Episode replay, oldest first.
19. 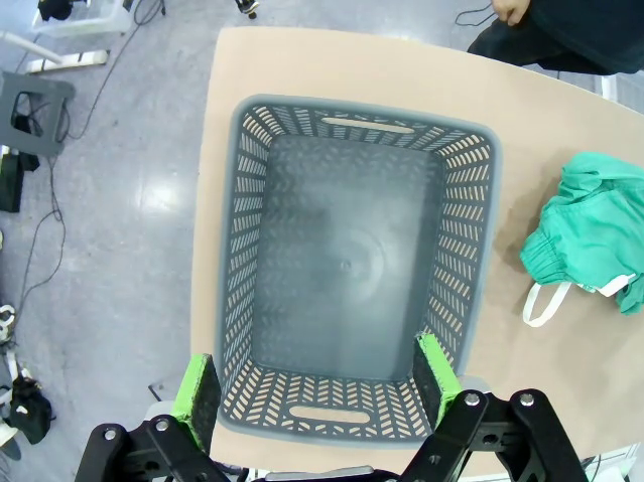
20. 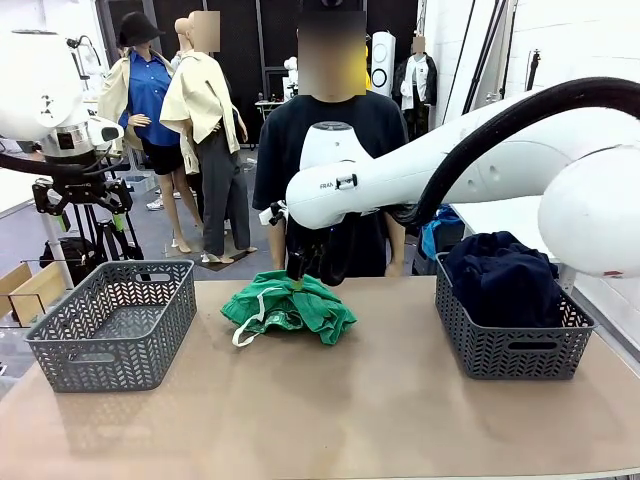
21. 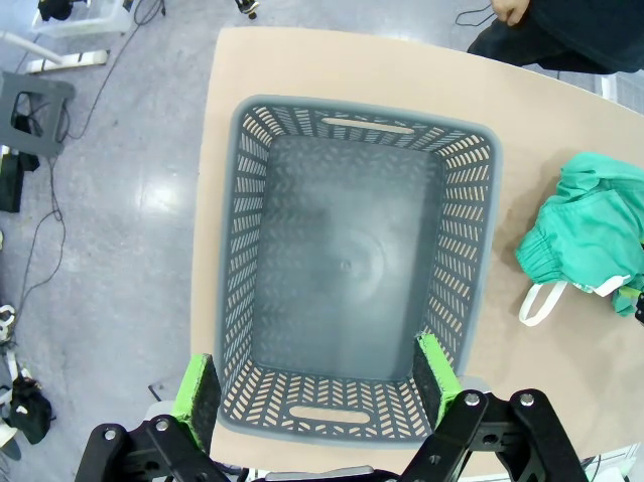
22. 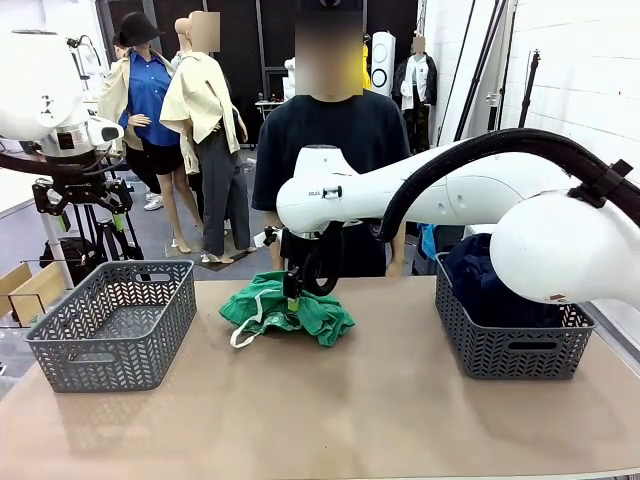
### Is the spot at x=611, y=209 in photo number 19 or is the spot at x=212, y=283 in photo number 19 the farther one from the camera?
the spot at x=212, y=283 in photo number 19

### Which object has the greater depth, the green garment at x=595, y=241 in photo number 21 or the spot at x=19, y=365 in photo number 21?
the spot at x=19, y=365 in photo number 21

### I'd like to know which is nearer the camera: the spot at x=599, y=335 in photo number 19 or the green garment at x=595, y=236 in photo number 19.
the green garment at x=595, y=236 in photo number 19

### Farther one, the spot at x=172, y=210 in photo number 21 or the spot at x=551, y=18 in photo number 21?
the spot at x=172, y=210 in photo number 21

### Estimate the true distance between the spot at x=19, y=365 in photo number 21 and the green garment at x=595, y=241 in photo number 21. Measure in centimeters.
236.0 centimeters

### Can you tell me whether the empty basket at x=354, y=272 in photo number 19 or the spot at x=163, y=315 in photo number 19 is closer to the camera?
the empty basket at x=354, y=272 in photo number 19

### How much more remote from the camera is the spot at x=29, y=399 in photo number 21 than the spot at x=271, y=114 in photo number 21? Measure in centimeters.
100.1 centimeters

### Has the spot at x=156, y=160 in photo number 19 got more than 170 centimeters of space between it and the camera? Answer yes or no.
no

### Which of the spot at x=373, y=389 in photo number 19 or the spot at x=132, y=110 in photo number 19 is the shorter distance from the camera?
the spot at x=373, y=389 in photo number 19

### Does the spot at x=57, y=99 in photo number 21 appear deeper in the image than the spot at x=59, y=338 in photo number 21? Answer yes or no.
no

